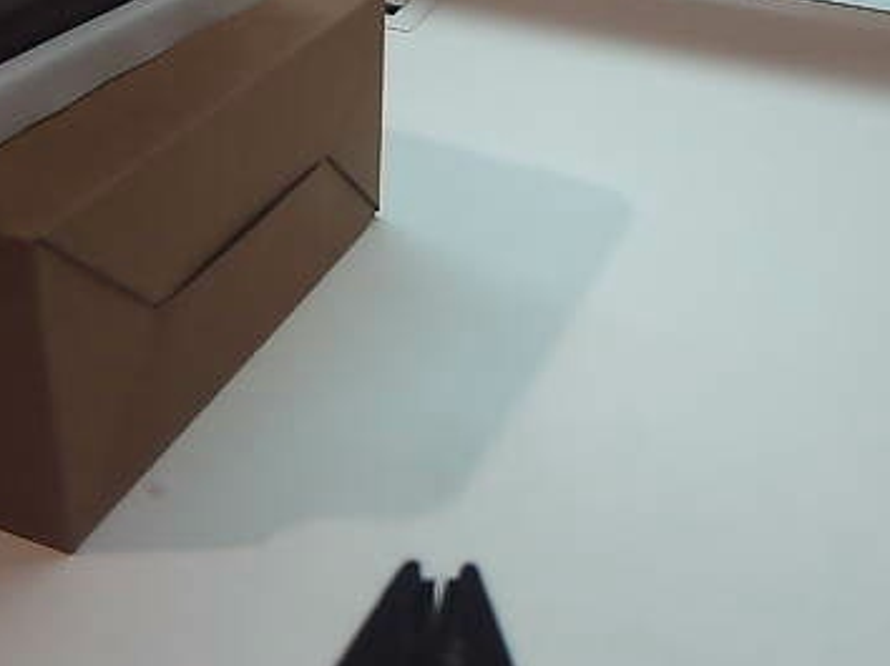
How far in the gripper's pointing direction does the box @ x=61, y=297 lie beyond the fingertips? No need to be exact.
approximately 13 centimetres
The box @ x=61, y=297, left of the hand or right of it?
left
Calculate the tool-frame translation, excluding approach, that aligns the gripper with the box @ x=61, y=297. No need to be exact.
10 centimetres left, 7 centimetres down
